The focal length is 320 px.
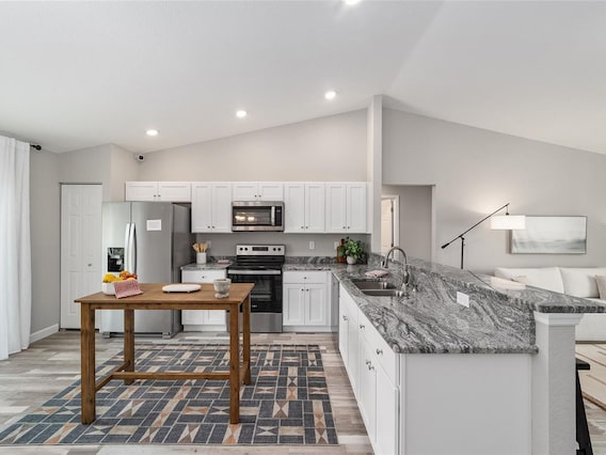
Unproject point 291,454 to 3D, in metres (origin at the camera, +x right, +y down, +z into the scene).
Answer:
(-0.07, 1.43, 2.04)

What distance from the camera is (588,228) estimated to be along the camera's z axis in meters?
5.15

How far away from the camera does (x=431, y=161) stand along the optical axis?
5180 mm

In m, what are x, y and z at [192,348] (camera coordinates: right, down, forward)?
(-1.31, 1.43, 3.82)

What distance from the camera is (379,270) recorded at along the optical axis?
375 cm

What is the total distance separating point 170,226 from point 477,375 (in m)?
3.78

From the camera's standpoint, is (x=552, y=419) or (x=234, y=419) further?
(x=234, y=419)

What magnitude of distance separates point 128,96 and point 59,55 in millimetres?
860

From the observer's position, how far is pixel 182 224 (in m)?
4.53

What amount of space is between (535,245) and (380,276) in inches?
129

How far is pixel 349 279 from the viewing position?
346 cm

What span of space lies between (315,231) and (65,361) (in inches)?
131

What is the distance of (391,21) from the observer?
9.34 ft

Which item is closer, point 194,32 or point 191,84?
point 194,32

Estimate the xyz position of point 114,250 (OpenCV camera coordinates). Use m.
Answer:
(-2.46, 0.30, 4.20)

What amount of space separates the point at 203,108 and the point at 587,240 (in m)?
6.00

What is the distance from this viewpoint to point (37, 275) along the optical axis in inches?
161

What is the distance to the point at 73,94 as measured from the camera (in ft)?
9.93

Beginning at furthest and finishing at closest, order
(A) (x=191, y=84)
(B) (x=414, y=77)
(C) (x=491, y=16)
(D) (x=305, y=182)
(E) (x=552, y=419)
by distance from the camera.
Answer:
(D) (x=305, y=182), (B) (x=414, y=77), (A) (x=191, y=84), (C) (x=491, y=16), (E) (x=552, y=419)

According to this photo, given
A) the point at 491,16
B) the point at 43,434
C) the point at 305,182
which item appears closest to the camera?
the point at 43,434

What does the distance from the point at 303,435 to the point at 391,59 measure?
3.64m

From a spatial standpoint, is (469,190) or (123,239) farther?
(469,190)

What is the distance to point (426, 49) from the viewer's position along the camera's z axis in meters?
3.35
